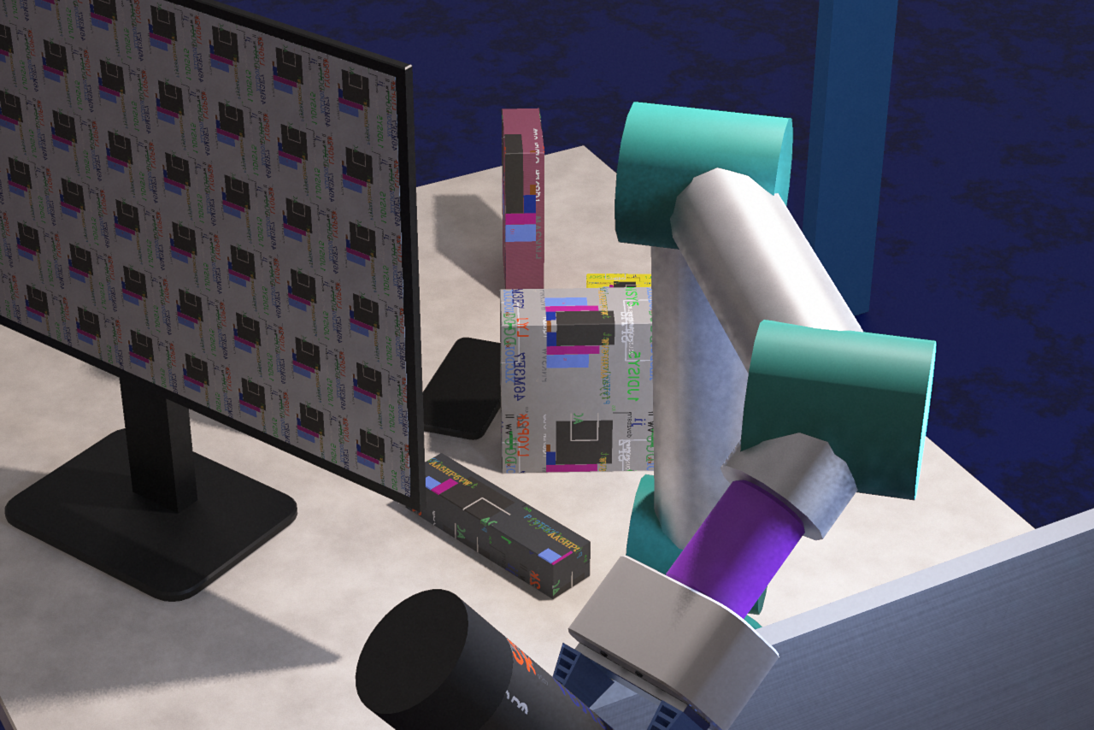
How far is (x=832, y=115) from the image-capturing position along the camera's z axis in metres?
3.657

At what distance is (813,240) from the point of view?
3.780 metres

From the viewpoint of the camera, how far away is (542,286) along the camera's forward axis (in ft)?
7.589

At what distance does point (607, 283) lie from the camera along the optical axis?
229.6 centimetres

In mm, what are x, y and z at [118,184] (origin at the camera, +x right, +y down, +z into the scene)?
(-342, -144, 1830)

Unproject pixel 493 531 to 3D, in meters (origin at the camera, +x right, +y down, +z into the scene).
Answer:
(-0.045, 0.141, 1.947)

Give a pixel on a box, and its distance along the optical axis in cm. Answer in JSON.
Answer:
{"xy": [503, 528], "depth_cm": 194.4}

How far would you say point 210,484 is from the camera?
6.705 ft

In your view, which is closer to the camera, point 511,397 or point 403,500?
point 403,500

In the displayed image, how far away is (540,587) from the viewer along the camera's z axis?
1.930 m

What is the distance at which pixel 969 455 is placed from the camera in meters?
3.570

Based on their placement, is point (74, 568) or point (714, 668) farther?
point (74, 568)

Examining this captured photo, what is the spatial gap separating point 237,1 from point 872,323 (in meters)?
1.799

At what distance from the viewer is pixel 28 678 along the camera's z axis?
183.9cm

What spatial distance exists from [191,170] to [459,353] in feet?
1.694

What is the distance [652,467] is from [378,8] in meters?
3.048

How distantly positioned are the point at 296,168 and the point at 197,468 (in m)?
0.457
